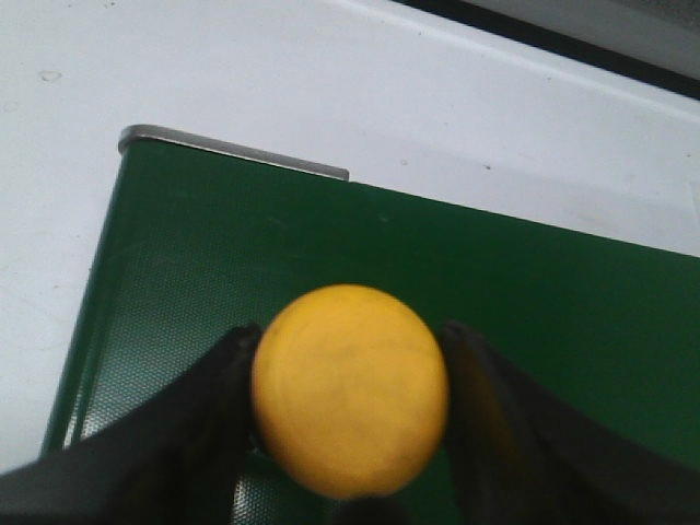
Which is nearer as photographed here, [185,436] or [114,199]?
[185,436]

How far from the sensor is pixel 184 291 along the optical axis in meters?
0.169

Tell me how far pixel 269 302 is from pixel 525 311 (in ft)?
0.327

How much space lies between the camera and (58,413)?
0.149 meters

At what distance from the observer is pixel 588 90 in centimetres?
37.6

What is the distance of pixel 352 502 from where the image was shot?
8.8 centimetres

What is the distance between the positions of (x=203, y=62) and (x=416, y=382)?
235mm

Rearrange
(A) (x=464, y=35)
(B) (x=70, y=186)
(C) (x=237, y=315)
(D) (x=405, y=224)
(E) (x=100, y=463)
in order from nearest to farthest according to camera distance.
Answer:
(E) (x=100, y=463), (C) (x=237, y=315), (D) (x=405, y=224), (B) (x=70, y=186), (A) (x=464, y=35)

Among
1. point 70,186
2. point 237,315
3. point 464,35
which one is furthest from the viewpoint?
point 464,35

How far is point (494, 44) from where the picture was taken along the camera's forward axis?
36.2 cm

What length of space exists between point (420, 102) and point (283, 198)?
0.162 meters

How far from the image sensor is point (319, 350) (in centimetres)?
10.3

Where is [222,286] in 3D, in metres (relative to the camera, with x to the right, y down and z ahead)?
(-0.041, 0.015, 0.174)

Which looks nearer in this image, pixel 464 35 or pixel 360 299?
pixel 360 299

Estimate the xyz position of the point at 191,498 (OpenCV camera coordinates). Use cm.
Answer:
(-2.4, 3.9, 8.0)

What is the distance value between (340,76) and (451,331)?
0.752 ft

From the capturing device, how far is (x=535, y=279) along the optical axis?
0.705ft

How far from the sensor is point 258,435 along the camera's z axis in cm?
10.3

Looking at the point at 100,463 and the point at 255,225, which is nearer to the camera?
the point at 100,463

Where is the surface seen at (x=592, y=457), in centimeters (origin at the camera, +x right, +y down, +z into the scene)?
(3.2, 2.9, 7.1)

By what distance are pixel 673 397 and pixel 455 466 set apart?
15.5 cm

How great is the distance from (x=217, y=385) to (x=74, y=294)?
0.161 metres

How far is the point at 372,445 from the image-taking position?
99 millimetres
